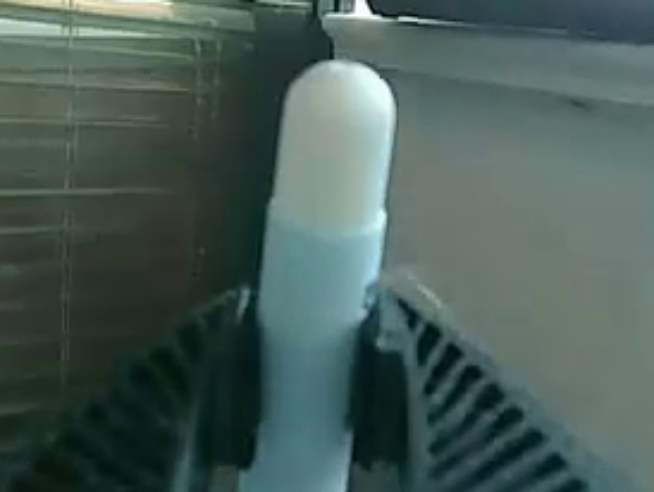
<question>Estimate the true distance between the pale marker located at x=323, y=192 and the point at x=631, y=113. Answer in cm.</question>
<answer>Approx. 44.5 cm.</answer>
<question>The point at x=325, y=318 to the point at x=142, y=488, how far? Answer in cm.</question>
<answer>Approx. 3.2 cm.</answer>
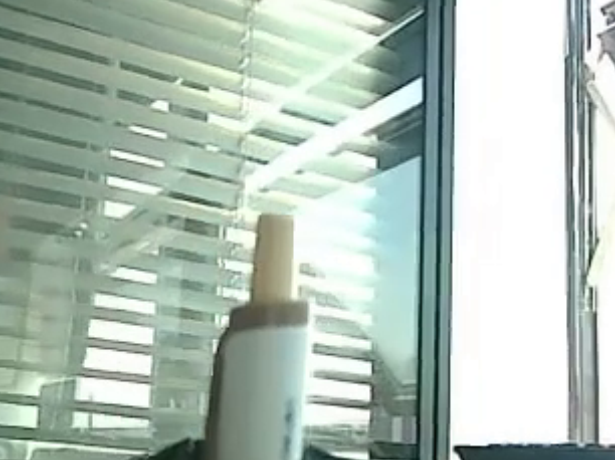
<question>Estimate the true distance between the point at x=423, y=131 and the pen located at x=254, y=396. Answer in cm.</question>
<answer>Approx. 69.9 cm.</answer>
<question>The point at x=509, y=328 to the point at x=453, y=51, how far? Answer in cm.</question>
<answer>Approx. 24.6 cm.</answer>
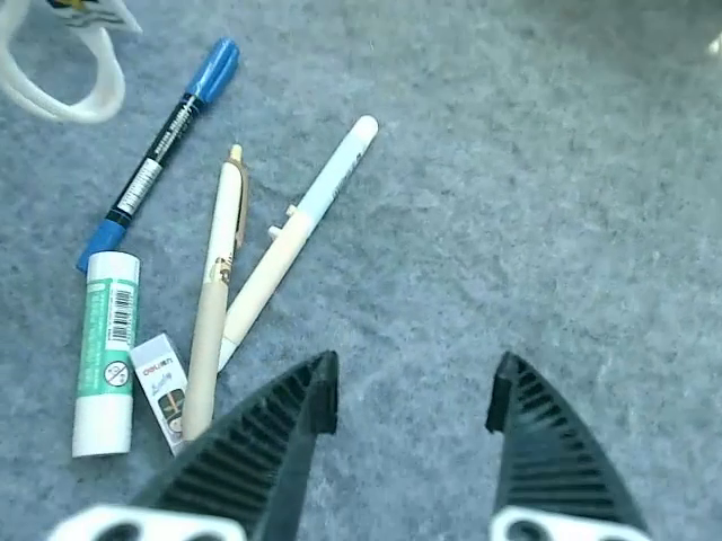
<question>Estimate the true distance between the beige pen located at x=214, y=283 and the pale pen located at x=304, y=214. Answer in cm.</question>
<answer>Approx. 5.0 cm.</answer>
<question>The point at x=87, y=506 to the blue marker located at x=165, y=147, how far? Answer in cm.</question>
<answer>Approx. 15.6 cm.</answer>
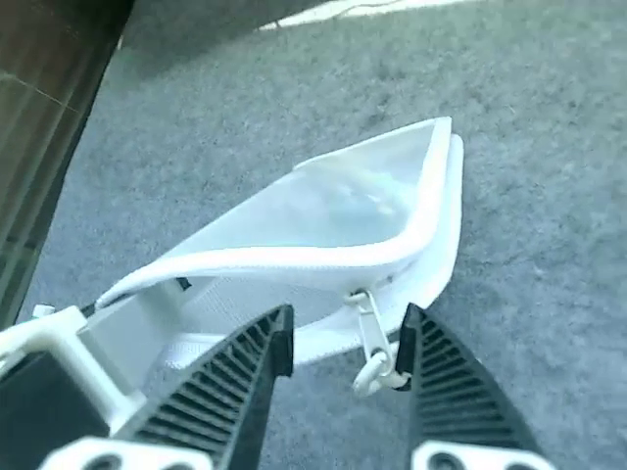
<question>Estimate the true distance between the point at x=376, y=37 and the point at x=13, y=96. Answer in cm.</question>
<answer>Approx. 46.1 cm.</answer>
<question>The point at x=97, y=280 to the point at x=514, y=358, how far? Answer in cm.</question>
<answer>Approx. 38.0 cm.</answer>
